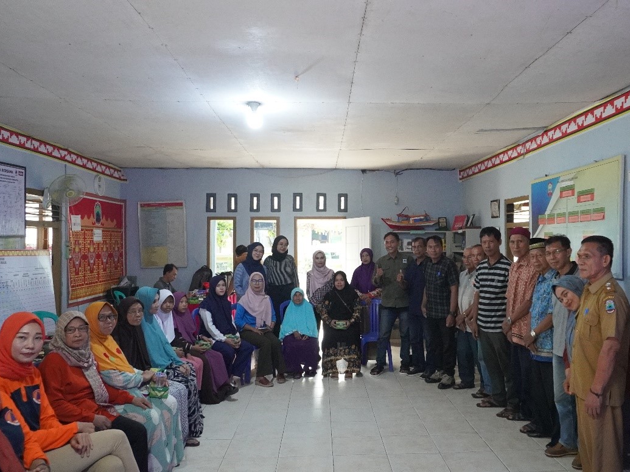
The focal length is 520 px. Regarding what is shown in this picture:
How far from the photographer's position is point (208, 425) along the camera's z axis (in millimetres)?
4204

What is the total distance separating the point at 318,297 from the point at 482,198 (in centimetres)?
302

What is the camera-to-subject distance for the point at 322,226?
8.69 meters

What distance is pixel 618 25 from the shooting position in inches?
107

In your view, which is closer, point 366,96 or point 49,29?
point 49,29

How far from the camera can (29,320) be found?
2.59 m

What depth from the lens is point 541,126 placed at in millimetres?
5181

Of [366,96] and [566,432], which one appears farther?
[366,96]

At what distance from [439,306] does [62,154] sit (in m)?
4.91

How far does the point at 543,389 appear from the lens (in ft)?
11.8

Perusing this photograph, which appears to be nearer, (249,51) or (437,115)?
(249,51)

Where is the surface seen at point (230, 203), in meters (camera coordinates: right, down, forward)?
(-1.36, -0.53, 8.52)

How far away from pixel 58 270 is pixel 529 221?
5.60 meters

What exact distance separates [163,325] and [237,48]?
249 centimetres

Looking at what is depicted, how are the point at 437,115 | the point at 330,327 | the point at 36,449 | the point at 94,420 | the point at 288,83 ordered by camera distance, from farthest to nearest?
the point at 330,327
the point at 437,115
the point at 288,83
the point at 94,420
the point at 36,449

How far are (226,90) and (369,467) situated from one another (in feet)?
9.62

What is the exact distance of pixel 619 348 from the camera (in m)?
2.57

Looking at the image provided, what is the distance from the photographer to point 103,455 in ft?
8.79

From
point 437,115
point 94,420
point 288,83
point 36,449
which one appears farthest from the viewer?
point 437,115

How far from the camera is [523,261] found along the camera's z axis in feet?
13.0

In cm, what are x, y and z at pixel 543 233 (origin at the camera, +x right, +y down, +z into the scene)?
(241, -3, 526)

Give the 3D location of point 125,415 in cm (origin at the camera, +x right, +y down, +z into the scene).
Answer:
(-110, 105, 310)

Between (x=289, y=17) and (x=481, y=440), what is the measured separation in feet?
10.2
